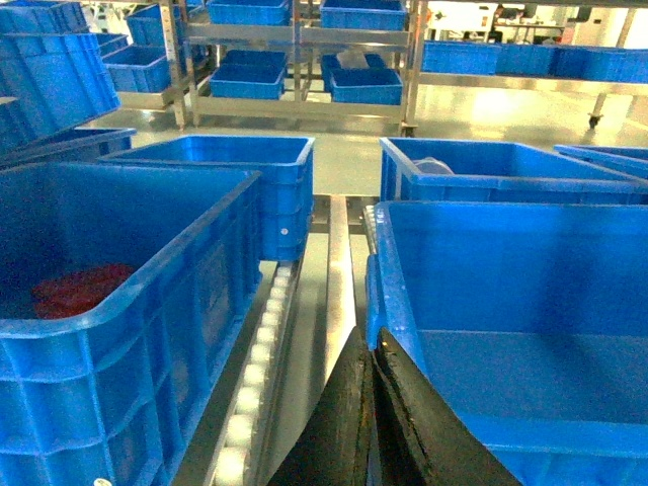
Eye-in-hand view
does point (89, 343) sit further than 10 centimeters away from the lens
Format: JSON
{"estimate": true}
